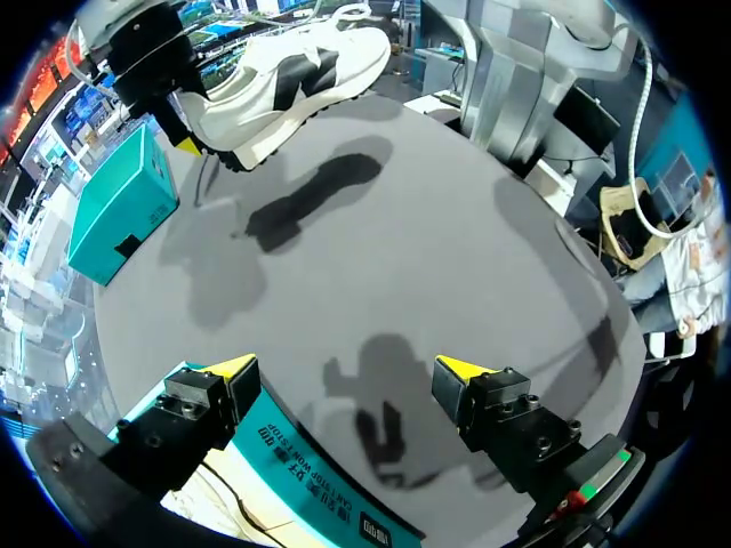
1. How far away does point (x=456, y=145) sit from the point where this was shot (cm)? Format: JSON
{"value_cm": 44.7}
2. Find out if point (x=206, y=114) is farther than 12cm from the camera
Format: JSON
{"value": true}
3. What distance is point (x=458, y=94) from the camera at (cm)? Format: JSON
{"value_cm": 90.4}
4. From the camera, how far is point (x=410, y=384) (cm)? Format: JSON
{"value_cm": 27.9}
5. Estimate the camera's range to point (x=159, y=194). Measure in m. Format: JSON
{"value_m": 0.355}
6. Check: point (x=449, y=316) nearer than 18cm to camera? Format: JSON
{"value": false}
